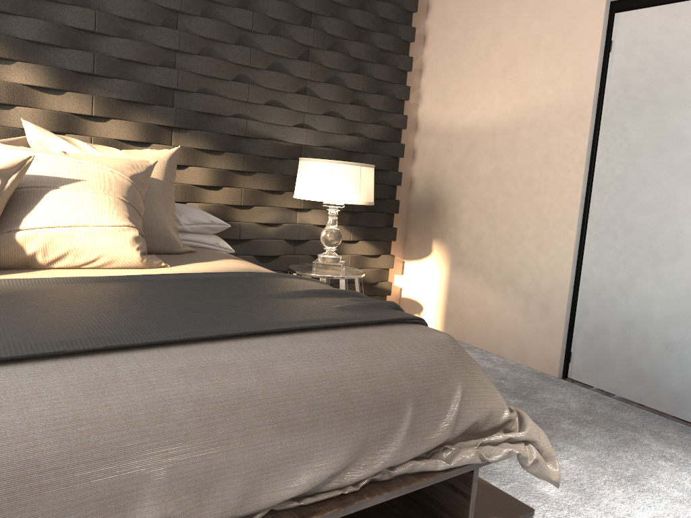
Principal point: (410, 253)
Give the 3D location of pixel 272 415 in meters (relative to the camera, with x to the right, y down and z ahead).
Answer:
(-0.30, 0.36, 1.30)

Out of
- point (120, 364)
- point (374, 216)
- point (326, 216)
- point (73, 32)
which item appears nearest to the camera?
point (120, 364)

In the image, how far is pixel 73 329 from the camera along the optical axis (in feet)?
4.33

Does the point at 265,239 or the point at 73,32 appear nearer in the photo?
the point at 73,32

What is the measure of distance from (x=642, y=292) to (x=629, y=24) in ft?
4.62

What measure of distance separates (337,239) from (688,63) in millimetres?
2033

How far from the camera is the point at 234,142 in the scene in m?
3.42

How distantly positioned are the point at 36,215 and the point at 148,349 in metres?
0.93

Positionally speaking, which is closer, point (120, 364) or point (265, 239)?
point (120, 364)

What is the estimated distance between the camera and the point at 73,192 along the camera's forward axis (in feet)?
6.61

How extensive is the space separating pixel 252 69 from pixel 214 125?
0.41 metres

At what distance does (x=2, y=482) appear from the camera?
97cm

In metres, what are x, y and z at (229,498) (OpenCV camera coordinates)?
(-0.37, 0.50, 1.22)

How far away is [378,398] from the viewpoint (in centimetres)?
149

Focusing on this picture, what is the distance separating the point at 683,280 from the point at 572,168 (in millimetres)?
856

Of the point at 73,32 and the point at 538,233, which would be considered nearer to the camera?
the point at 73,32

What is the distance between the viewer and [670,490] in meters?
2.17

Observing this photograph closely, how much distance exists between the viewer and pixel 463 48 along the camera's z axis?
3.98 m

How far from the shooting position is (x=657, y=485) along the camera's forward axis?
86.7 inches

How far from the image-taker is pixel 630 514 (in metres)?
1.97

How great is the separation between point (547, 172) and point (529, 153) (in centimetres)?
18

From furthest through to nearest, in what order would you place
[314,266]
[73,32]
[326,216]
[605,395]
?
[326,216] > [314,266] > [605,395] > [73,32]

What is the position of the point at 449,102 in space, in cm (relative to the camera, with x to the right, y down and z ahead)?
(27, -103, 408)
